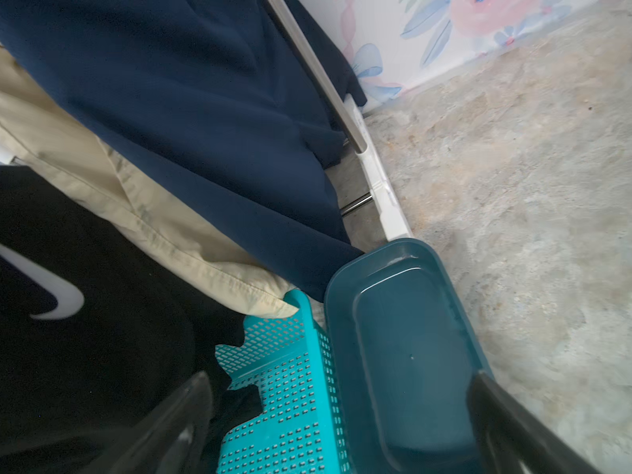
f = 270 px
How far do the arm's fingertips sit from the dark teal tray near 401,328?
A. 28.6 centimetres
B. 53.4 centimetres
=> A
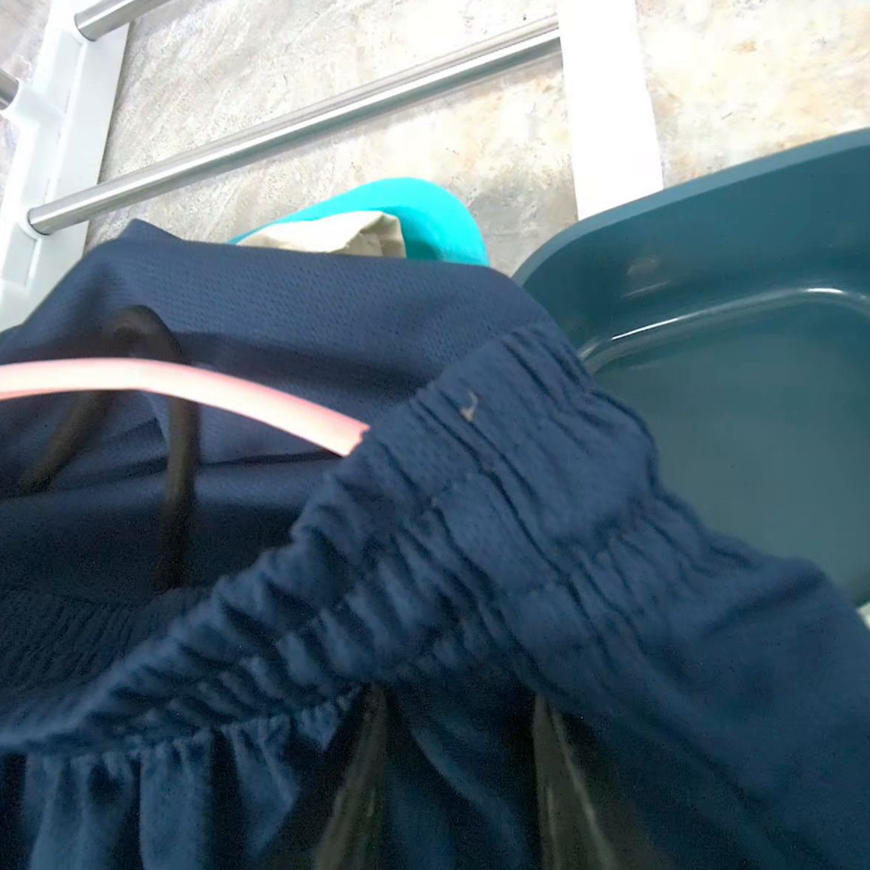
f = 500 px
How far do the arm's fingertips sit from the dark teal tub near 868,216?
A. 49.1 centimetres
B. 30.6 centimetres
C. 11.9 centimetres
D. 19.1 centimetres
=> D
